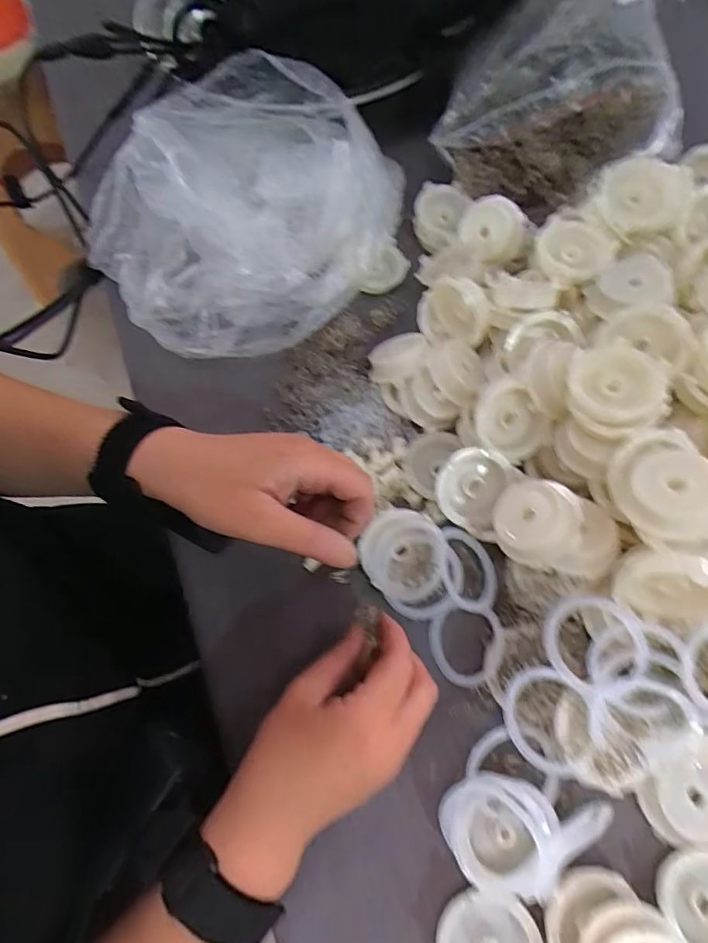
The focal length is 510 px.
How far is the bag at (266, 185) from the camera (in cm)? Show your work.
Edge pixels: (125, 307), (366, 123)
Physical span ≈ 24.2 cm
Span in the image = √((366 − 125)² + (307 − 123)²) = 303 px
Depth = focal length × physical span / span in the image = 510 × 24.2 / 303 = 40.7 cm
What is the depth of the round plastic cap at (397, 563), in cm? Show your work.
Edge pixels: (402, 509), (402, 604)
Physical span ≈ 6.2 cm
Span in the image = 604 − 509 = 95 px
Depth = focal length × physical span / span in the image = 510 × 6.2 / 95 = 33.3 cm
